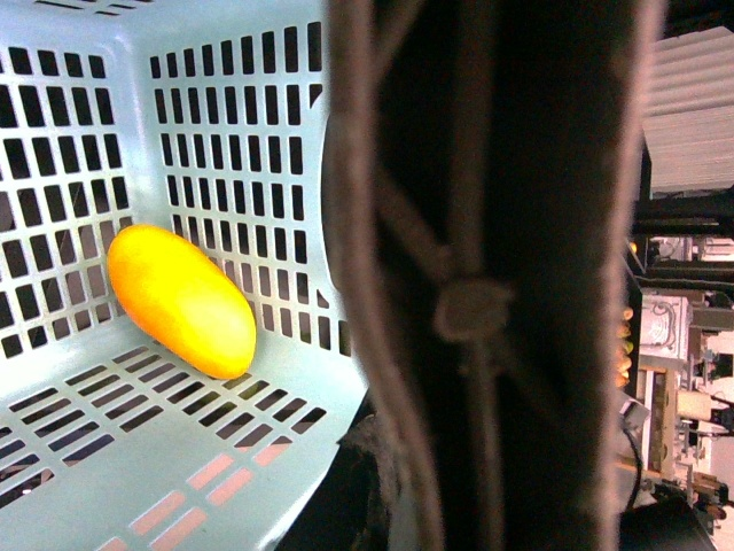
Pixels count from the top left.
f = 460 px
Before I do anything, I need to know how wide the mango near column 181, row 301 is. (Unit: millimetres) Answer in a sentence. The width across the mango near column 181, row 301 works out to 59 millimetres.
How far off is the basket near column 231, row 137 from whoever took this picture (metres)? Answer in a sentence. The basket near column 231, row 137 lies at roughly 0.280 metres from the camera.
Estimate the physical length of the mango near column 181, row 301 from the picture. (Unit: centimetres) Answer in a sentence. From one end to the other, the mango near column 181, row 301 is roughly 12.1 centimetres.
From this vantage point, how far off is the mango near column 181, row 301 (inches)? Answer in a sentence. The z-distance from the camera to the mango near column 181, row 301 is 10.8 inches.
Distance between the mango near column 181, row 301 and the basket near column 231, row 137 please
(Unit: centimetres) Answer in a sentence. The mango near column 181, row 301 and the basket near column 231, row 137 are 10.4 centimetres apart.
